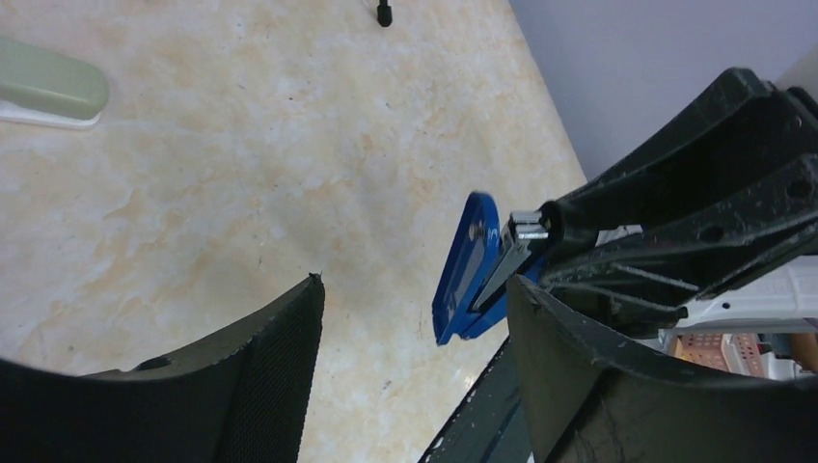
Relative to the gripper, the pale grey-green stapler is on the left.
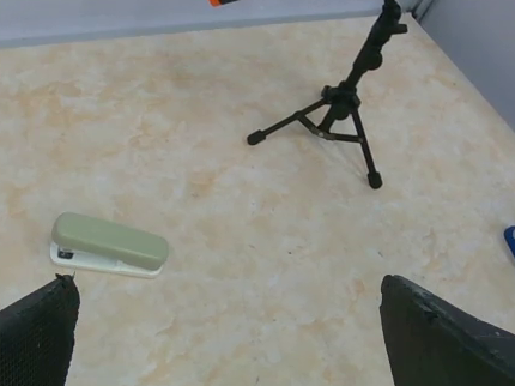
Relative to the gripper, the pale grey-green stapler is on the left.
